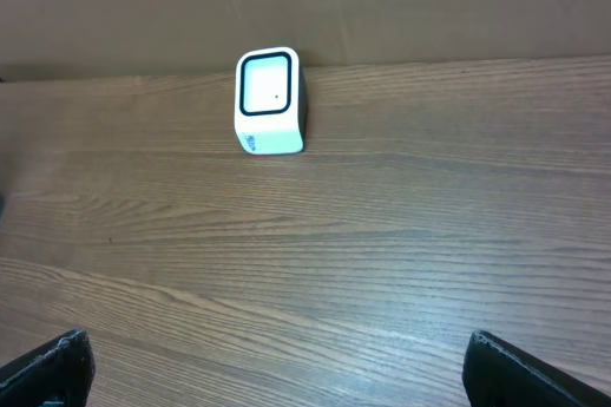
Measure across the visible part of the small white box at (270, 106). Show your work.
Physical size ≈ 14.0 cm
Endpoints: (270, 48), (270, 153)
Size in the image = 153 - 48 = 105 px
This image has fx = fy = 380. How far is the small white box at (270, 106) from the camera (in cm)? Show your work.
Depth = focal length × physical size / size in the image = 380 × 14.0 / 105 = 50.7 cm
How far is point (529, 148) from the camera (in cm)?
44.9
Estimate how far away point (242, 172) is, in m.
0.557
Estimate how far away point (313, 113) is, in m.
0.563
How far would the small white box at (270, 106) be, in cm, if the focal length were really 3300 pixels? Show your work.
Depth = focal length × physical size / size in the image = 3300 × 14.0 / 105 = 440.0 cm
